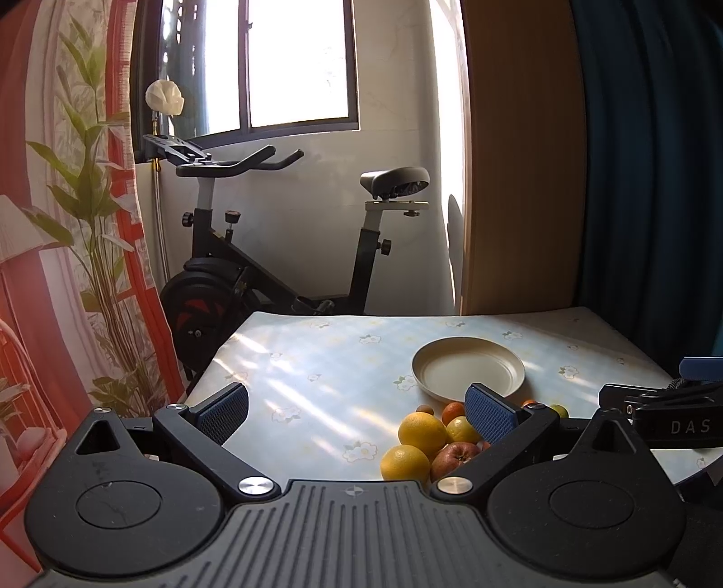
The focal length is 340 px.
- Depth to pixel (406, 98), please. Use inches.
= 44.3
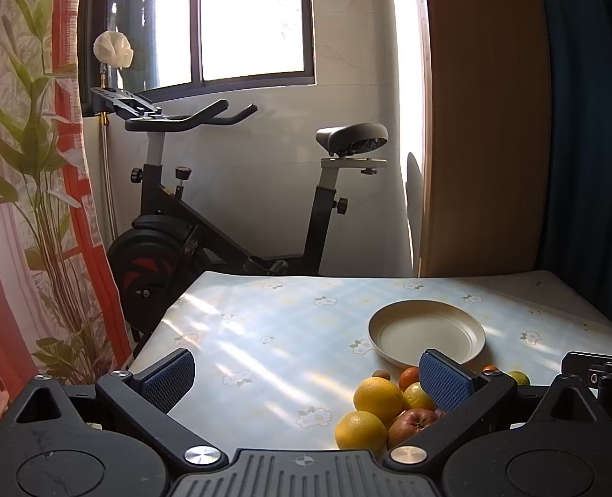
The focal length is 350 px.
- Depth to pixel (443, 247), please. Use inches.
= 30.7
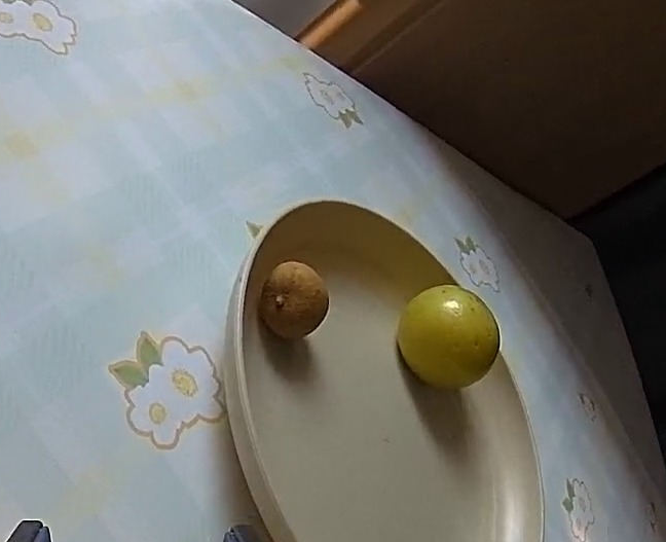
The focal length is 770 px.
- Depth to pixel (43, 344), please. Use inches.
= 8.6
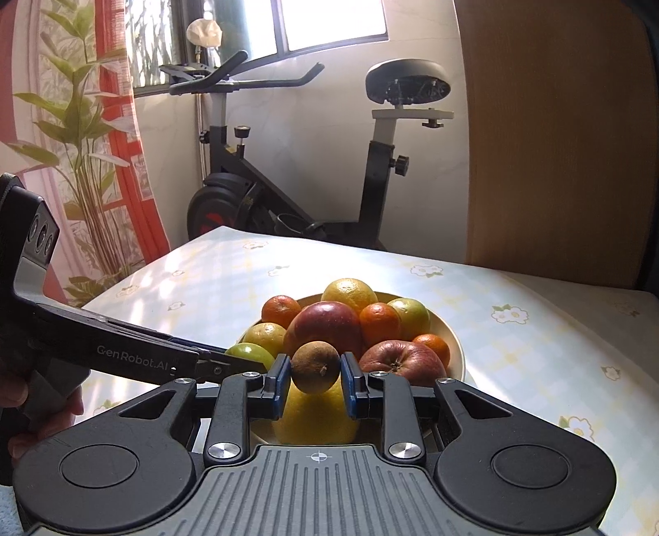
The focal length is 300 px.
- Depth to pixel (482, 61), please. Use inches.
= 10.8
